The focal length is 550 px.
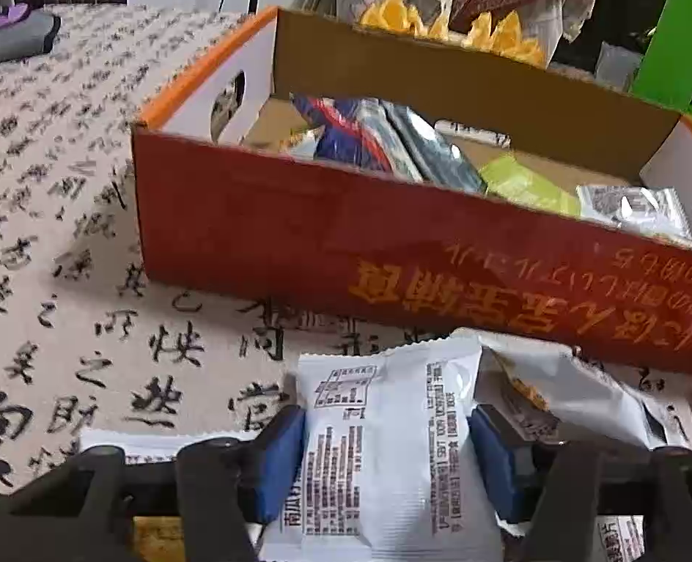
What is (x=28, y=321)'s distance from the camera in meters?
0.194

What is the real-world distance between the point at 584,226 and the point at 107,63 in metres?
0.411

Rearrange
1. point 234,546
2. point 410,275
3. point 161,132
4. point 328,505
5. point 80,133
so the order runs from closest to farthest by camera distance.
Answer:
1. point 234,546
2. point 328,505
3. point 161,132
4. point 410,275
5. point 80,133

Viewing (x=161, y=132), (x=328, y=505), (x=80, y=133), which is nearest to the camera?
(x=328, y=505)

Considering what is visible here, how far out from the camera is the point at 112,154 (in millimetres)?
299

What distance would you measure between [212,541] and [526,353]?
0.452 feet

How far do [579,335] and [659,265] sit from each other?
0.048m

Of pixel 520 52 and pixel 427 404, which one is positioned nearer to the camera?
pixel 427 404

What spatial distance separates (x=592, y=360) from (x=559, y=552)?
184 mm

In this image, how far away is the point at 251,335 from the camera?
8.29 inches

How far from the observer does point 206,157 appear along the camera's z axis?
0.180 metres

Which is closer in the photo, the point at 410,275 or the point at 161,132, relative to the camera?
the point at 161,132

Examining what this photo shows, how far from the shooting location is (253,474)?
0.308ft

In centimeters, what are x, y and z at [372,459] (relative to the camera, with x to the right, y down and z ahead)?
(0.6, 4.5, 13.5)

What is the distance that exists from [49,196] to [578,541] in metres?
0.283

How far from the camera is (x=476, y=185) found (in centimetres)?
26.6

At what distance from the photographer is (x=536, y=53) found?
45.0 cm

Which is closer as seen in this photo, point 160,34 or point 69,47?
point 69,47

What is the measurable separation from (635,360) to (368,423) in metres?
0.150

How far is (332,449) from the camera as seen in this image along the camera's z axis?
0.139m

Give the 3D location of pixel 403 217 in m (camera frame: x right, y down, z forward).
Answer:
(0.020, -0.022, 0.187)

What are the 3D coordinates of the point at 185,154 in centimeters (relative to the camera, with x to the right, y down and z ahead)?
(-5.6, -4.3, 18.0)

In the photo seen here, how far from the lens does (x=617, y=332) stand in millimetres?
214
